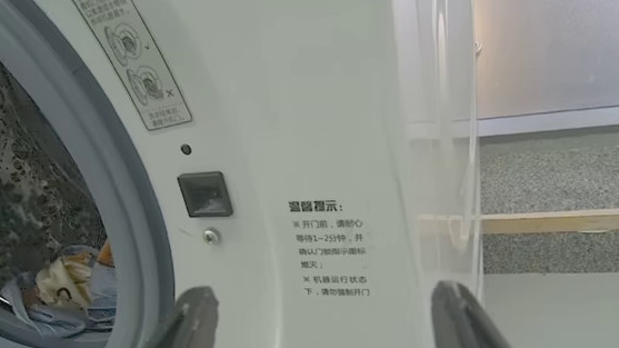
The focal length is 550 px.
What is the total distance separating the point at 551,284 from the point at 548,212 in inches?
4.70

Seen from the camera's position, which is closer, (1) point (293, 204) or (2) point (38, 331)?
(1) point (293, 204)

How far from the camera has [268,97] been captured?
212 mm

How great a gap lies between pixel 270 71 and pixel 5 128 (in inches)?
22.84

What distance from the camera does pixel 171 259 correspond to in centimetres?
28.8

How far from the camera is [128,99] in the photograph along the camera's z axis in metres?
0.250

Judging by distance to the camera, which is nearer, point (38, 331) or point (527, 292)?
point (38, 331)

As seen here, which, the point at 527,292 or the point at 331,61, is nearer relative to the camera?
the point at 331,61

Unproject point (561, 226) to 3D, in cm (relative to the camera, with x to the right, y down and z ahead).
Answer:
(41.0, 8.5, 86.9)

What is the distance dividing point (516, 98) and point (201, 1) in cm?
106.2

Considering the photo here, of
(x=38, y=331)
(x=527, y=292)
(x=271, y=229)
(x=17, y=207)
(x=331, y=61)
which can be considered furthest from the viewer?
(x=527, y=292)

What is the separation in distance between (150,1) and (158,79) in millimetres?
32

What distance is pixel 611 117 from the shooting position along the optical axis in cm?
105.7

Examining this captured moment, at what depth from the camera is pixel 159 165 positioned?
0.260 meters

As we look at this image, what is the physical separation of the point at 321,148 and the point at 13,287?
39.0cm

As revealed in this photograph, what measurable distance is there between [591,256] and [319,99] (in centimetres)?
83.0

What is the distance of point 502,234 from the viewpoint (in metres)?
0.899

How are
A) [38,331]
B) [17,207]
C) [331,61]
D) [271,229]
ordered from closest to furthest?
[331,61] < [271,229] < [38,331] < [17,207]

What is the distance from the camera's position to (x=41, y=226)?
0.645 m

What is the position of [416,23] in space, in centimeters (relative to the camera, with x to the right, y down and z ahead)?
(4.2, -5.9, 22.1)

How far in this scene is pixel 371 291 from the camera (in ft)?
0.764

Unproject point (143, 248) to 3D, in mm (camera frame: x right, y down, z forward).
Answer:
(-86, 39, 283)

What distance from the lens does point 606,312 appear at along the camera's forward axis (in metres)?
0.792
